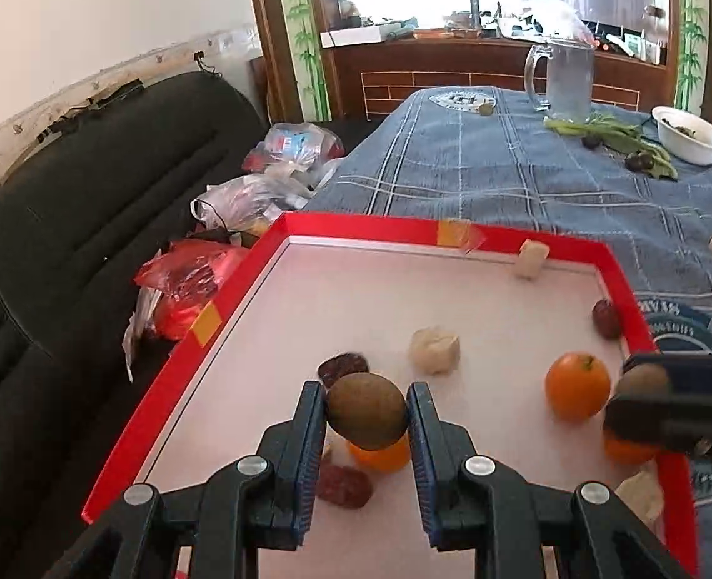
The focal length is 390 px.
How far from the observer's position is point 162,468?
0.17m

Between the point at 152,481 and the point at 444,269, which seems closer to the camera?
the point at 152,481

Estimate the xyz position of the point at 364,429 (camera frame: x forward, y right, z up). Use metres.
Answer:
(0.107, 0.002, -0.040)

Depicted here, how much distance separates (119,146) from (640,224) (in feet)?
3.41

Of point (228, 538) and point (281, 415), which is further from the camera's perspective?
point (281, 415)

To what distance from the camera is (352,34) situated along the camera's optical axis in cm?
107.0

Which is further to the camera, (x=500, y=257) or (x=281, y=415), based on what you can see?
(x=500, y=257)

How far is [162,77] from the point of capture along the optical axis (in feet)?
3.54

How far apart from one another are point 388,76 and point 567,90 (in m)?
0.84

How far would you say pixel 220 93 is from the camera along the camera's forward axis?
1073 mm

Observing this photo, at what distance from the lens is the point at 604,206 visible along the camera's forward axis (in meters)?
0.33

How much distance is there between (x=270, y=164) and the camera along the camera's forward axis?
0.99m

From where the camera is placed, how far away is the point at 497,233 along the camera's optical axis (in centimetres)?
26.7

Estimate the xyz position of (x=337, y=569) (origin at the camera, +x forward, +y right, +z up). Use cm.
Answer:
(12.6, -0.8, -11.3)

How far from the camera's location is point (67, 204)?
0.66 meters

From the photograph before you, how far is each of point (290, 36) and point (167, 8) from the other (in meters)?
0.52

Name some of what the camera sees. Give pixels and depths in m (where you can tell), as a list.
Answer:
- black sofa (27, 271)
- brown kiwi (367, 411): 0.107 m
- white bowl (689, 133)
- glass jug (567, 80)
- red-rimmed white tray (452, 232): 0.275 m

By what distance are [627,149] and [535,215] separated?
28.0 centimetres
